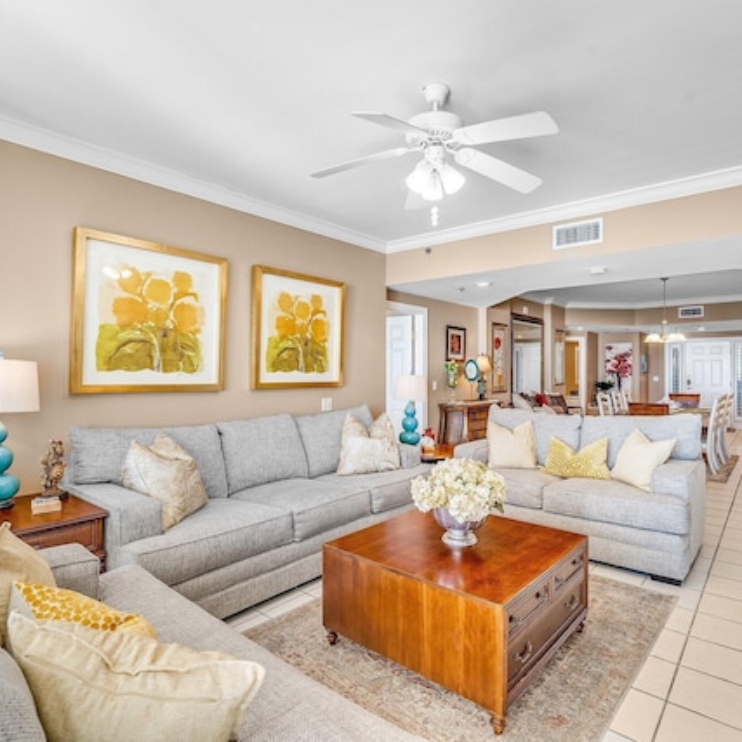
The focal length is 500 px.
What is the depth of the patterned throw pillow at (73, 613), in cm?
106.6
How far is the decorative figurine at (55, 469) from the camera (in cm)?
260.7
